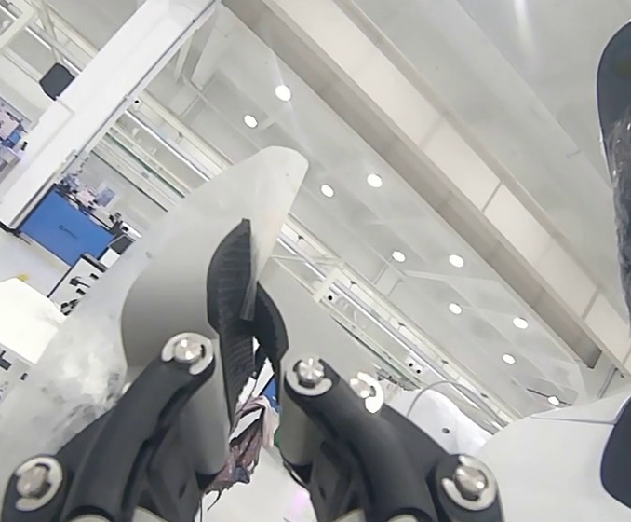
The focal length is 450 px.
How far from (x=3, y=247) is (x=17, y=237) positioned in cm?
121.1

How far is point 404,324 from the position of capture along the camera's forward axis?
34.696ft

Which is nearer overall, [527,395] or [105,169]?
[105,169]

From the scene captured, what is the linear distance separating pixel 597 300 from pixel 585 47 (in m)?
5.126

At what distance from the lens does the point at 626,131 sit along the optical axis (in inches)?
11.56

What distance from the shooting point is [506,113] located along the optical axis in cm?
806.1

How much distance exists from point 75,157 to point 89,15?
301.2cm

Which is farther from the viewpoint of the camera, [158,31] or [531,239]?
[531,239]

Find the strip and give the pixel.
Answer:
(272, 185)

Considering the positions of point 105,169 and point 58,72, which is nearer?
point 58,72

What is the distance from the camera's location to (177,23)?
701.7 cm

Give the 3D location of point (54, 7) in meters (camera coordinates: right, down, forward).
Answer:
(-4.691, -4.610, 7.284)

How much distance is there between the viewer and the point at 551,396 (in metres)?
10.821

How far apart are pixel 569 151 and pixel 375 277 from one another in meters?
4.466

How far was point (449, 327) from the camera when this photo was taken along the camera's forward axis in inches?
427.66

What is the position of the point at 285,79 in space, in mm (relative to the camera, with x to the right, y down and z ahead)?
(-589, -3649, 8885)

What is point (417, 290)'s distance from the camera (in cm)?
1074.6

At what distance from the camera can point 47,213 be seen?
259.01 inches
